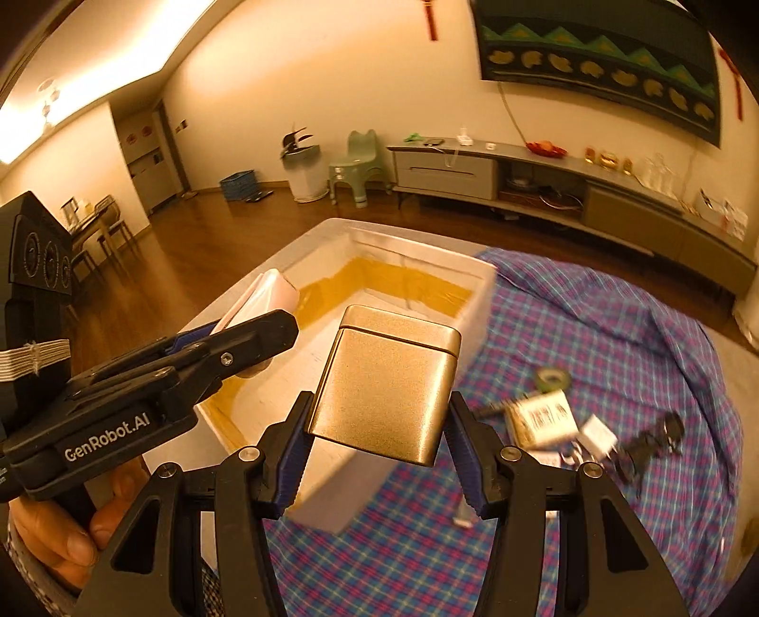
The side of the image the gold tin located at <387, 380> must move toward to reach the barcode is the right.
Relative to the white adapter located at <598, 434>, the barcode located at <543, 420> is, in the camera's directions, 6.5 centimetres left, 1.9 centimetres up and 2.5 centimetres forward.
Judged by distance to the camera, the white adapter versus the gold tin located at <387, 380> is farther.
